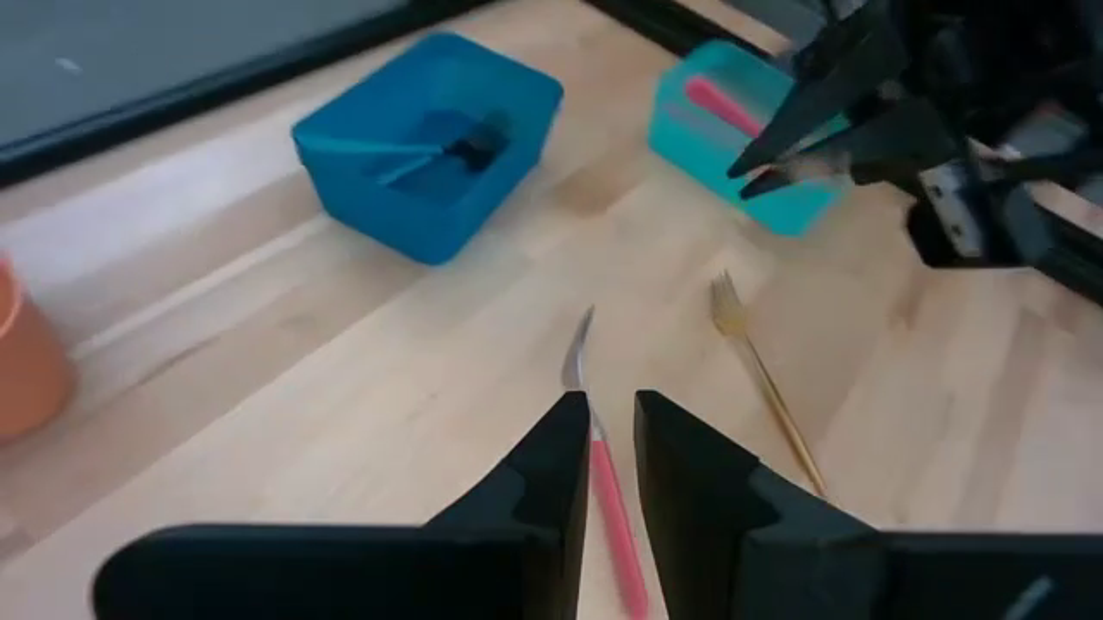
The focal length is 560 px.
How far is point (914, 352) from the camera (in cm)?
44.3
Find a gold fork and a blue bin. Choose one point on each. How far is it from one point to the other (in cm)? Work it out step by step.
Gold fork: at (729, 310), depth ≈ 41.6 cm
Blue bin: at (450, 85), depth ≈ 49.1 cm
Gap in the image plane ≈ 29.9 cm
Depth gap = 49.1 − 41.6 = 7.5 cm
Distance = √(gap in the image plane² + depth gap²) = √(29.9² + 7.5²) = 30.8 cm
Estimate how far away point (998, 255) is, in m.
0.241
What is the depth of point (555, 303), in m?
0.406
